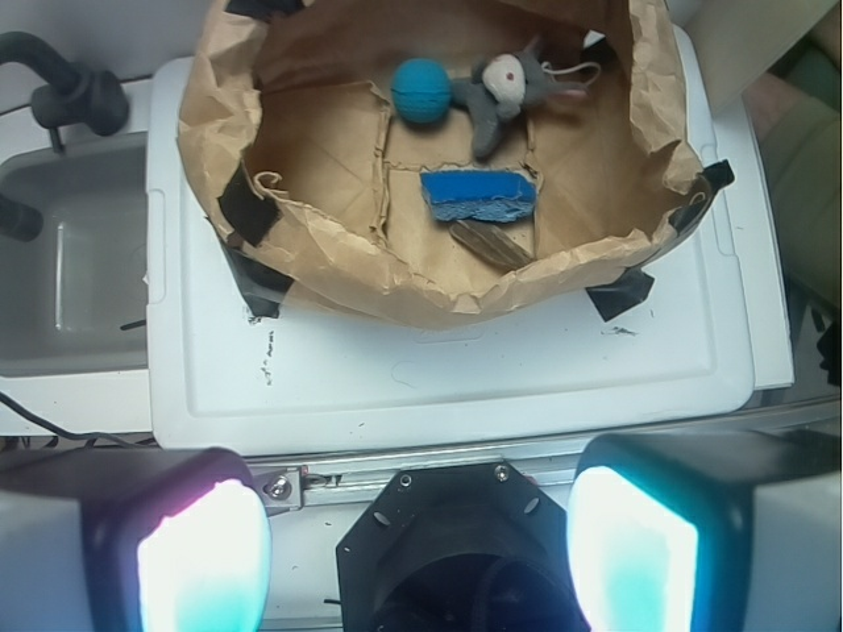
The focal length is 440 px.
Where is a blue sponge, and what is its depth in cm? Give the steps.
Position in the image: (488, 196)
Opposite edges: (422, 194), (534, 197)
Span in the image = √((534 - 422)² + (197 - 194)²) = 112 px
True span ≈ 7.1 cm
Depth = focal length · true span / span in the image = 440 · 7.1 / 112 = 27.9 cm
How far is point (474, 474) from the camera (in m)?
0.271
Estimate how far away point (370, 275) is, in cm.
16.7
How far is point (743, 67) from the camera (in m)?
0.258
